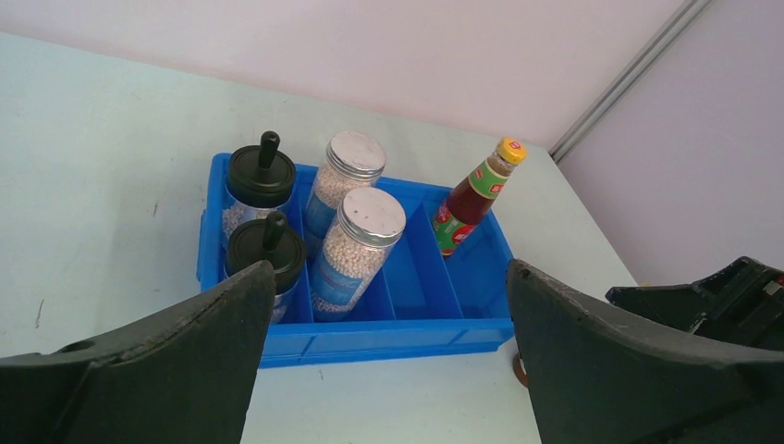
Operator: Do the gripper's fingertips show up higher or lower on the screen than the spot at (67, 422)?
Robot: The gripper's fingertips are higher in the 2D image.
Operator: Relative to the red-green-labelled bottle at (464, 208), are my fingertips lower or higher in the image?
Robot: In the image, the fingertips appear lower than the red-green-labelled bottle at (464, 208).
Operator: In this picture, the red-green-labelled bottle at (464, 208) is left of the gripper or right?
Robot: Looks like right.
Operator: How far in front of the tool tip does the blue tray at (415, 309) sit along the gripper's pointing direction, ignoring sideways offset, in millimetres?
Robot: That'd be 144 mm.
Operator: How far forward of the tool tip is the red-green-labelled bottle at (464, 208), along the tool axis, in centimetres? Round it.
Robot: It's 23 cm.
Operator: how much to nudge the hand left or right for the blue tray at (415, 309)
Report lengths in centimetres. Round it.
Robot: It comes to 3 cm to the right.
